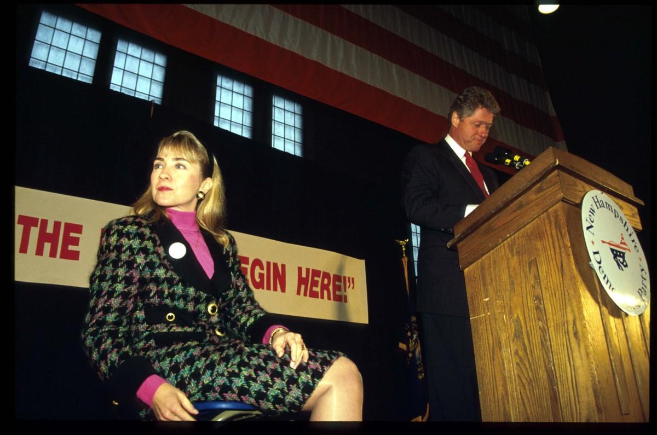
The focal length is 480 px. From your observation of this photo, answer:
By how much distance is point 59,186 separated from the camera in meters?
2.30

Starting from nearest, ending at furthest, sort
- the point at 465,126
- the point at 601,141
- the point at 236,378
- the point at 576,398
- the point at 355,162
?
the point at 576,398 < the point at 236,378 < the point at 465,126 < the point at 601,141 < the point at 355,162

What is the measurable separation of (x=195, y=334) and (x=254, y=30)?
2021 millimetres

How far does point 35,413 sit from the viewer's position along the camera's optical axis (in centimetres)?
192

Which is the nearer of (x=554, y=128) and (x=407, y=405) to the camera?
(x=407, y=405)

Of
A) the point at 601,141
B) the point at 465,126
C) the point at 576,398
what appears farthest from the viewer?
the point at 601,141

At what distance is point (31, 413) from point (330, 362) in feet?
4.77

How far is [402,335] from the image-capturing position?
3.45 metres

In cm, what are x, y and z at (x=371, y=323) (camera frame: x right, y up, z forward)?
(30, -73, 331)

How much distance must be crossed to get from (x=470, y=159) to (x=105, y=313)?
59.9 inches

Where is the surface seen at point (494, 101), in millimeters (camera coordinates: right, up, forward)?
(742, 518, 2137)

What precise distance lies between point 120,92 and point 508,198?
2.25m

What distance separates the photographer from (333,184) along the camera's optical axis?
3518 mm

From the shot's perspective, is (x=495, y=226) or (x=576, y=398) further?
(x=495, y=226)

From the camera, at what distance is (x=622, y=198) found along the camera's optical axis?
4.30ft

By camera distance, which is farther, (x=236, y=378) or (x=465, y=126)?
(x=465, y=126)

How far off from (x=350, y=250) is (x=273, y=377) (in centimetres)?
233

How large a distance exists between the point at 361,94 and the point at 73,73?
1.74 metres

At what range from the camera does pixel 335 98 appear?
2943mm

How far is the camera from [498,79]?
395 cm

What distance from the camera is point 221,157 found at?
118 inches

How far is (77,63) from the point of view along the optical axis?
2887 millimetres

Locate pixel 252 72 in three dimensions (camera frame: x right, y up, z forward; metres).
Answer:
(-0.42, 0.81, 2.66)
